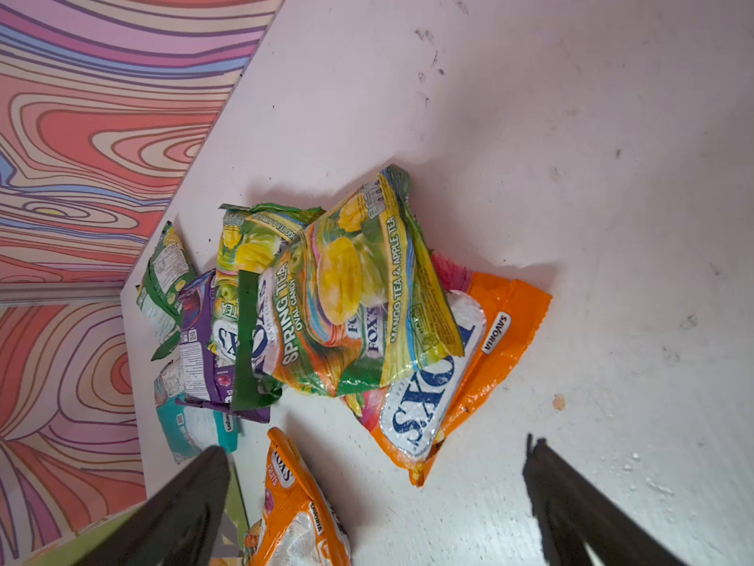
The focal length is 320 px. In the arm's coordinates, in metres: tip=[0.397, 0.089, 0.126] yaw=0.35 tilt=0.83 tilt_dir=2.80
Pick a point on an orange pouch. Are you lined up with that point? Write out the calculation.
Orange pouch: pixel (409, 413)
Spot straight below the gripper: (496, 387)
Gap right in the picture ≈ -0.043 m
Gap up in the picture ≈ -0.019 m
Picture right, in the arm's axes = (cos(yaw), sin(yaw)) = (cos(0.35), sin(0.35)) = (0.939, 0.343)
Picture up, in the arm's axes = (-sin(yaw), cos(yaw)) = (-0.343, 0.939)
Move = gap right × picture right + gap up × picture up = -0.043 × (0.939, 0.343) + (-0.019) × (-0.343, 0.939) = (-0.034, -0.033) m
Goal = tip + move = (0.397, 0.089) + (-0.034, -0.033) = (0.363, 0.056) m
Length of the move = √((-0.034)² + (-0.033)²) = 0.047 m
Lined up (within 0.02 m)? 0.047 ≥ 0.02, so no
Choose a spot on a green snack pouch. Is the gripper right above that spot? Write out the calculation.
Green snack pouch: pixel (356, 321)
Spot straight below the gripper: (496, 387)
Gap right in the picture ≈ -0.062 m
Gap up in the picture ≈ 0.032 m
Picture right, in the arm's axes = (cos(yaw), sin(yaw)) = (cos(0.35), sin(0.35)) = (0.939, 0.343)
Picture up, in the arm's axes = (-sin(yaw), cos(yaw)) = (-0.343, 0.939)
Move = gap right × picture right + gap up × picture up = -0.062 × (0.939, 0.343) + 0.032 × (-0.343, 0.939) = (-0.069, 0.009) m
Goal = tip + move = (0.397, 0.089) + (-0.069, 0.009) = (0.328, 0.098) m
Length of the move = √((-0.069)² + 0.009²) = 0.070 m
Lined up (within 0.02 m)? 0.070 ≥ 0.02, so no
